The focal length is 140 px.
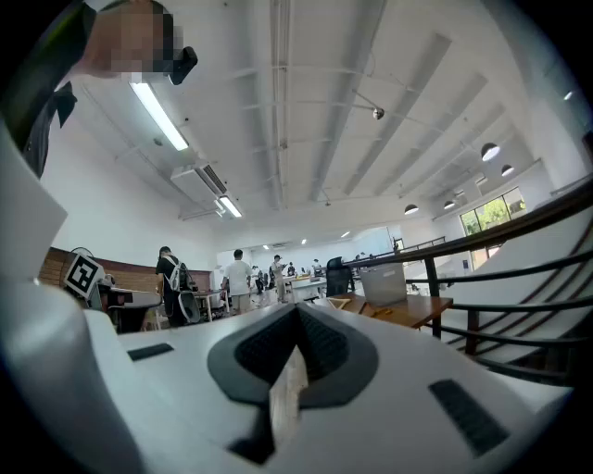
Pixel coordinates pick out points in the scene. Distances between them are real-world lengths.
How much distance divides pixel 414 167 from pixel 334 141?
3241 mm

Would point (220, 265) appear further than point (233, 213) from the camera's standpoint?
Yes

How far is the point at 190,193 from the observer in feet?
7.951

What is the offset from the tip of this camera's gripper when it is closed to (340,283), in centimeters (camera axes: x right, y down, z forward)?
(62.8, 63.5, 172.8)

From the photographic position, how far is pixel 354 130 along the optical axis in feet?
8.634

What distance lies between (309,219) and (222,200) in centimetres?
316.6

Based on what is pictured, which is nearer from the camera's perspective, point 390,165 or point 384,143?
point 384,143

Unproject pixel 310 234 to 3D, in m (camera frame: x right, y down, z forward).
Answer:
(0.559, 0.008, 5.177)

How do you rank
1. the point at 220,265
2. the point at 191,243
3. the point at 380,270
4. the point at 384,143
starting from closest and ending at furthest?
1. the point at 380,270
2. the point at 384,143
3. the point at 191,243
4. the point at 220,265

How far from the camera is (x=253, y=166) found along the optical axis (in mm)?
3042

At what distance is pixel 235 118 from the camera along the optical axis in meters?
1.844

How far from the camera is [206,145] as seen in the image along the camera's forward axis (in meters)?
2.139

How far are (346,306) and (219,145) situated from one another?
3.224 m

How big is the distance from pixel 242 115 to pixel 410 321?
10.137 ft

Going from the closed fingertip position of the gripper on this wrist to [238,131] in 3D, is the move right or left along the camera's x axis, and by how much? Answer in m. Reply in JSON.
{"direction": "left", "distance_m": 1.043}

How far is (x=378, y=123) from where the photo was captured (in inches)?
96.55

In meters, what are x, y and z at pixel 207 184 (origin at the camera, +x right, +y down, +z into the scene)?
(-1.702, -0.957, 2.331)

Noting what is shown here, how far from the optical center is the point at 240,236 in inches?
198.81

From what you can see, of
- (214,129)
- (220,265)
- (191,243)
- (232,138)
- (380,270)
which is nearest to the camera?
(380,270)

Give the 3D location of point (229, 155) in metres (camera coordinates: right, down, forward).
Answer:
(-1.399, -1.673, 2.542)

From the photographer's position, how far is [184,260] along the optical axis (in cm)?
329.6

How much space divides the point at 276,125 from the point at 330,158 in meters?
1.707

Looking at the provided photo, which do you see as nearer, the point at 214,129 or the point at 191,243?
the point at 214,129

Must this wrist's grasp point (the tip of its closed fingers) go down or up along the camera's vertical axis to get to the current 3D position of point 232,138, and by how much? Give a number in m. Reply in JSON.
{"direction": "up", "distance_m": 1.876}

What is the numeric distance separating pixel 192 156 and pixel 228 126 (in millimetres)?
936

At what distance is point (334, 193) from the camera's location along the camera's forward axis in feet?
17.371

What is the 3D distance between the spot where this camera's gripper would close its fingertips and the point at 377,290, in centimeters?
87.6
